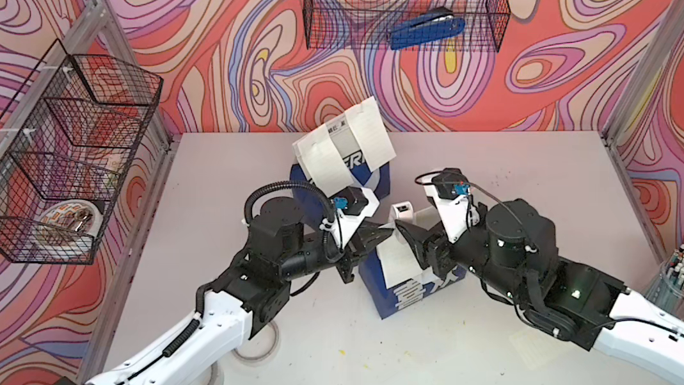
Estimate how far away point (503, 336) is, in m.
0.900
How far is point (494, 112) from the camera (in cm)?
122.1
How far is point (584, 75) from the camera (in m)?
1.129
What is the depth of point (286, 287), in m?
0.613
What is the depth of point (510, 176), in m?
1.150
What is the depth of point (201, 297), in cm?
55.5
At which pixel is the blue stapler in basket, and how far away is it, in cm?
(429, 31), 92.4 cm
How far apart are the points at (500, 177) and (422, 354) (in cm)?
48.6
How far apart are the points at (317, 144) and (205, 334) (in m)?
0.451
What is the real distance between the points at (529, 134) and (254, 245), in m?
0.891
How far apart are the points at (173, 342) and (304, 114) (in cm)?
80.4
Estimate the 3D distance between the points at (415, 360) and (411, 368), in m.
0.015
